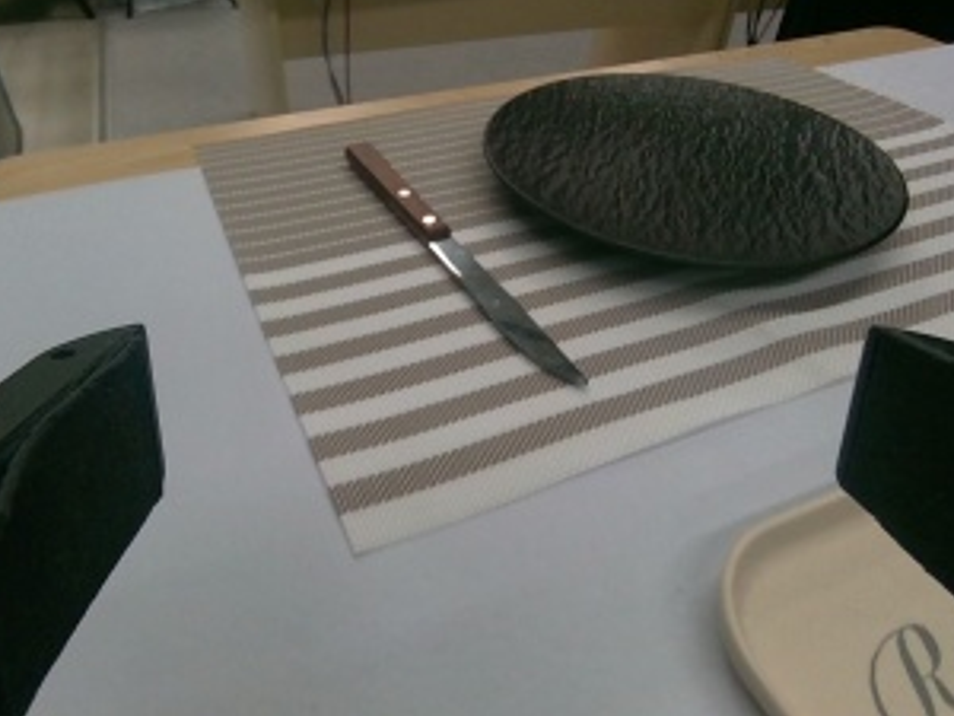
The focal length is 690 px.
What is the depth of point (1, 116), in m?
1.534
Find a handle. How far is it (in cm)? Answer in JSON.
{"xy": [424, 221], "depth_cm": 32.8}
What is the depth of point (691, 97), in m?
0.416
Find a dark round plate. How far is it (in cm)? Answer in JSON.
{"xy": [691, 170], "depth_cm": 37.2}
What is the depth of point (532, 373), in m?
0.264
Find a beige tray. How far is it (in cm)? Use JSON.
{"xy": [853, 641], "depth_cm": 18.4}
